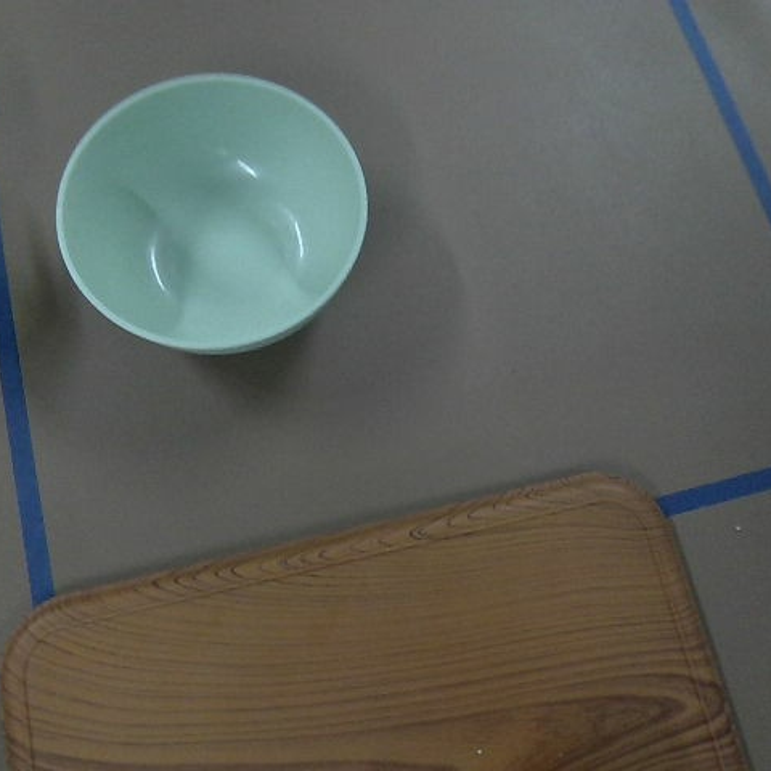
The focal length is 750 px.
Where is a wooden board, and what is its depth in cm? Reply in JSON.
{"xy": [516, 630], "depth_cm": 32.5}
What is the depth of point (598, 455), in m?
0.360
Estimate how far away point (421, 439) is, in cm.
35.9
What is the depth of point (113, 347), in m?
0.367
